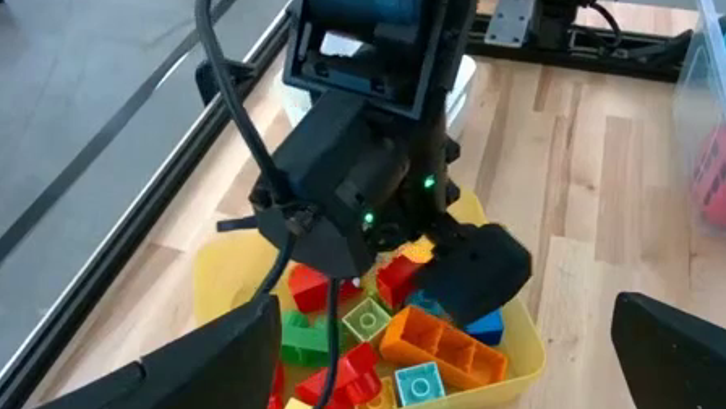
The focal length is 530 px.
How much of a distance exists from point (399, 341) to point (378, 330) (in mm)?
47

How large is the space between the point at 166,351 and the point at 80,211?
201.0 centimetres

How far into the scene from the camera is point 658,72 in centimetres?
65.1

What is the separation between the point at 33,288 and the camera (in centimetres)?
167.5

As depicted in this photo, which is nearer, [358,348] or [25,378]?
[358,348]

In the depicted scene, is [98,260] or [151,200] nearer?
[98,260]

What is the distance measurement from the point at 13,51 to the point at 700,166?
2.910m

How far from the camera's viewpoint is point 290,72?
26.8 cm

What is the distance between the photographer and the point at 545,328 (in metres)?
0.454

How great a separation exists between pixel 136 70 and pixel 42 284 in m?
1.079

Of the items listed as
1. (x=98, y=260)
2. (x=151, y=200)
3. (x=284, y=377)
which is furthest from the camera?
(x=151, y=200)

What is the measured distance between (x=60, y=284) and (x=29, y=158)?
66.5cm

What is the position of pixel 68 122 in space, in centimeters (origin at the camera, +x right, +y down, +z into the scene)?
(-116.7, -32.4, 218.3)

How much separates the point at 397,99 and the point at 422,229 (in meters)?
0.125

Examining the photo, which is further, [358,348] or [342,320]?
[342,320]

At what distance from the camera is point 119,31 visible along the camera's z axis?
2.589 m

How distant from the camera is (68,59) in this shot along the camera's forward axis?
2.474 meters

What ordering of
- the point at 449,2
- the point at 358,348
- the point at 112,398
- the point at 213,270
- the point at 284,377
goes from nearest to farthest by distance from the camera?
the point at 112,398 < the point at 449,2 < the point at 358,348 < the point at 284,377 < the point at 213,270

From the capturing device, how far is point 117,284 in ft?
1.749

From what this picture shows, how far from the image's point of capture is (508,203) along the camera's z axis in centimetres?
54.9

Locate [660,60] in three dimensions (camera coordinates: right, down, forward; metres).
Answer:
(0.379, -0.183, 0.644)

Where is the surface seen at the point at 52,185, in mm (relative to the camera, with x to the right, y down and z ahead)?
(-1107, -65, 1958)

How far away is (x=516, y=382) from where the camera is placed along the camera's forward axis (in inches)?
14.42
